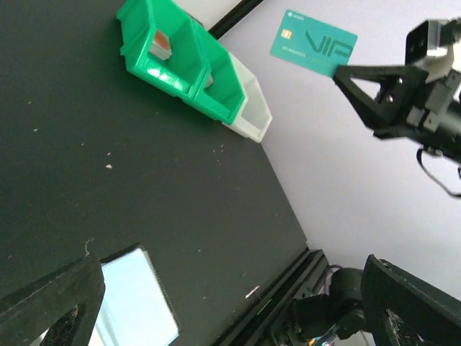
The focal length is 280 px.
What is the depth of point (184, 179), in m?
0.425
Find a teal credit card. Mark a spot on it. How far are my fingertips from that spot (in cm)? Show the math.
Where the fingertips would meet: pixel (232, 272), depth ≈ 9.6 cm
Teal credit card: pixel (311, 43), depth ≈ 30.5 cm
Forward = object depth - fingertip depth = 30.5 - 9.6 = 20.9 cm
Right of the fingertips ≈ 8.7 cm
Down from the fingertips ≈ -17.6 cm
Total distance = √(forward² + right² + down²) = √(20.9² + 8.7² + (-17.6)²) = 28.7 cm
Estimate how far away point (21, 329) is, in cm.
6.1
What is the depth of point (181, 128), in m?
0.485
